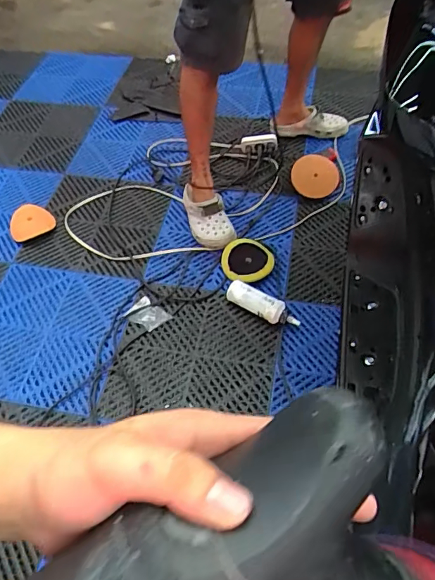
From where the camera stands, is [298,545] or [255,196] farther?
[255,196]

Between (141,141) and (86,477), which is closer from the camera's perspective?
(86,477)

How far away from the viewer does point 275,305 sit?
3.848 ft

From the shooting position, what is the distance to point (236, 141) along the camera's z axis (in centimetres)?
158.9

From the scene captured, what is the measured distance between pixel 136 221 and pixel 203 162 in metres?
0.285

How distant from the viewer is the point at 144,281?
1301 mm

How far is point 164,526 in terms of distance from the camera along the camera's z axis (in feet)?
0.577

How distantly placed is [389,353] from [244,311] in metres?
0.466

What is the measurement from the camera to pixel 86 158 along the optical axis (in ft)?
5.508

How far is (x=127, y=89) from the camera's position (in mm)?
1890

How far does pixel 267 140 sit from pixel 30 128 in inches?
36.48

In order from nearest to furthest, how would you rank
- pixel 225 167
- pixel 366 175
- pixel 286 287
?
1. pixel 366 175
2. pixel 286 287
3. pixel 225 167

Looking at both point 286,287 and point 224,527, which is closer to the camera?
point 224,527

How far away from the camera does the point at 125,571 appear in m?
0.168

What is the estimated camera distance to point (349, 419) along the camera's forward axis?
0.190m

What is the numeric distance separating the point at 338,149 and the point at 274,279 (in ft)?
2.105

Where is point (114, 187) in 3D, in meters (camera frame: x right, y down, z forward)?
(-0.344, -0.342, 1.536)

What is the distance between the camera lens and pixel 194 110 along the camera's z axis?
126.0 cm

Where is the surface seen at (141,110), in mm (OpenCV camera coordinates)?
(-306, -721, 1845)

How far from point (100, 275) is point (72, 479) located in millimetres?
1174

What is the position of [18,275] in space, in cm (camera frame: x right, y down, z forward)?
(-57.9, -4.2, 134.0)

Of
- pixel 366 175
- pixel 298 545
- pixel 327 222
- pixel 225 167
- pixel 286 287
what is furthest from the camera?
pixel 225 167

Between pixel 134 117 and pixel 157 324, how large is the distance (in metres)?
0.942
